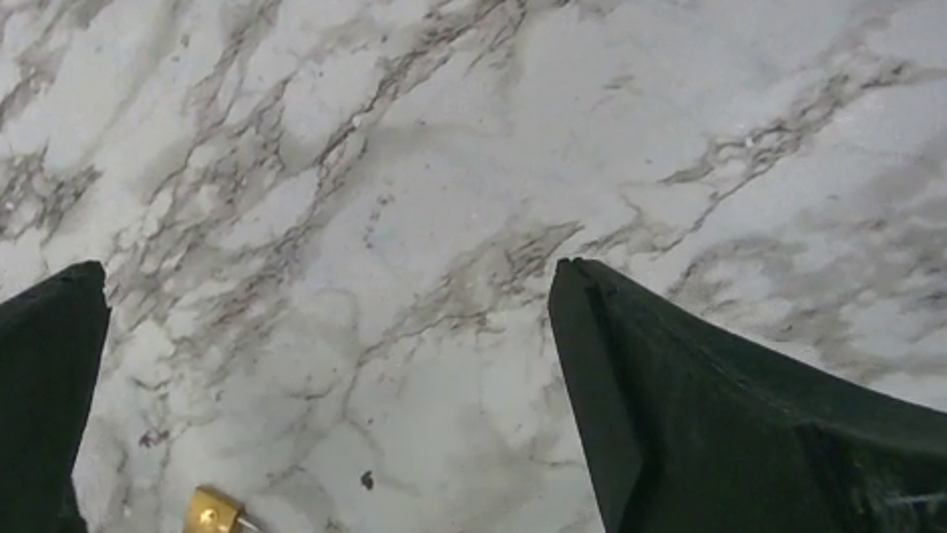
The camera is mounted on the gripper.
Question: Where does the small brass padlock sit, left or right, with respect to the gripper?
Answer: Pretty sure it's left.

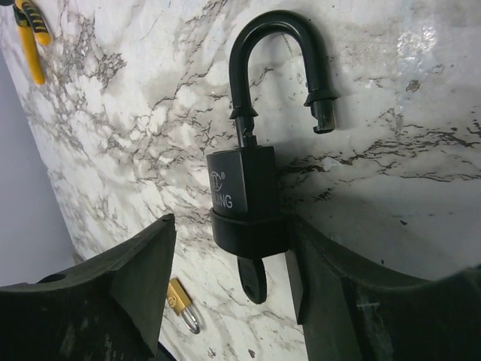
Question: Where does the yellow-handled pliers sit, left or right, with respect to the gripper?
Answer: Pretty sure it's left.

